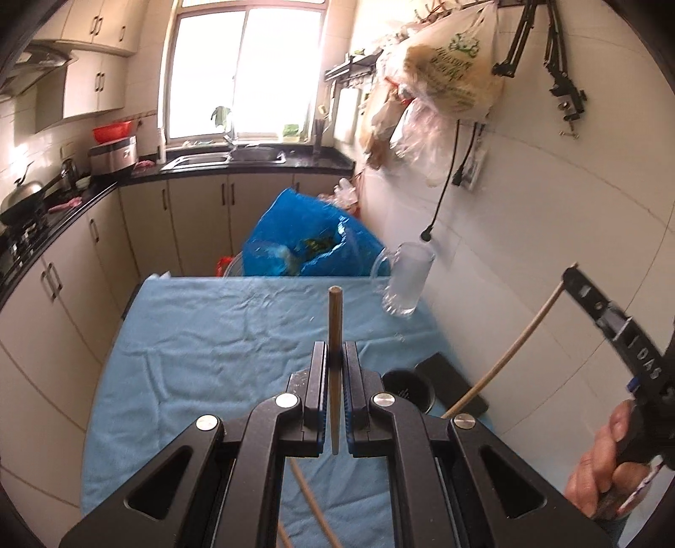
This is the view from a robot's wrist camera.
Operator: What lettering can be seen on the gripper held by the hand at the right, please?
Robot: DAS
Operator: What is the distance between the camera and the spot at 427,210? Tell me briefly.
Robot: 30.3 inches from the camera.
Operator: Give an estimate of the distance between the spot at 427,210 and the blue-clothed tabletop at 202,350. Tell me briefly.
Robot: Somewhere around 28.8 inches.
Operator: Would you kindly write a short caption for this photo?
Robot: Gripper's view of a home kitchen
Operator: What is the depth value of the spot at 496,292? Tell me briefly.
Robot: Maybe 20.3 inches.
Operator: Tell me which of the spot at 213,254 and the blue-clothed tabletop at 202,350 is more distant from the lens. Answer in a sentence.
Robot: The farther one is the spot at 213,254.
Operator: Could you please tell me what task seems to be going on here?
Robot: Picking up wooden sticks with grippers
